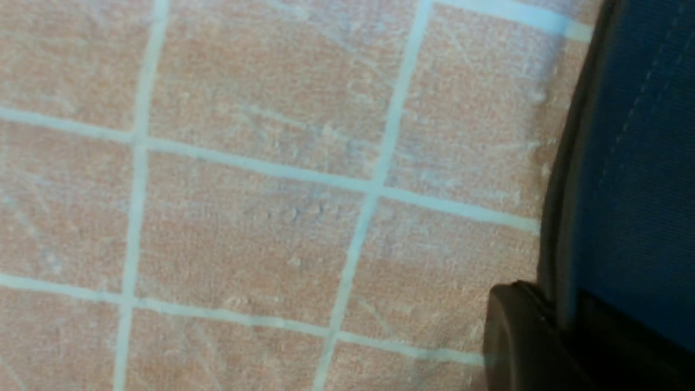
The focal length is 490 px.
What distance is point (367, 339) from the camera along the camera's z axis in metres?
0.118

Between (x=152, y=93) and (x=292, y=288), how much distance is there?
51 millimetres

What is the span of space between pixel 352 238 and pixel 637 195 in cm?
6.2

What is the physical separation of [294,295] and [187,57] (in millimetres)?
56

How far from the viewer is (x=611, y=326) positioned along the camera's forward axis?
0.097 m

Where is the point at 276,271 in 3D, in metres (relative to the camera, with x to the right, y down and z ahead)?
(-0.017, 0.016, 0.111)

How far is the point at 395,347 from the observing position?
119mm

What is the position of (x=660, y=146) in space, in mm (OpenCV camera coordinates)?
(64, -12, 103)

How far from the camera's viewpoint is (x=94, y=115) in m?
0.097

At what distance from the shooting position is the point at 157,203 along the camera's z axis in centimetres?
10.4

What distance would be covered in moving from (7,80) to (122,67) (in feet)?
0.074

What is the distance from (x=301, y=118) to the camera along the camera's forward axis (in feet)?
0.322

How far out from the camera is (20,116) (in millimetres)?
97

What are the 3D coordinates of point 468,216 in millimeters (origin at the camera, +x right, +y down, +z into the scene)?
(26, 3, 107)

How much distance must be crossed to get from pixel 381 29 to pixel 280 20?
0.019m

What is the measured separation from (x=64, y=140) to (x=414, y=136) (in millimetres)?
70

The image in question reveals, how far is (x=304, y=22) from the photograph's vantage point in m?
0.092

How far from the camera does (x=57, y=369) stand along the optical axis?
0.118 m

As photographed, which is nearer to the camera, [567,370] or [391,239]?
[567,370]

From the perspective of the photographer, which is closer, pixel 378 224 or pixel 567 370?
pixel 567 370
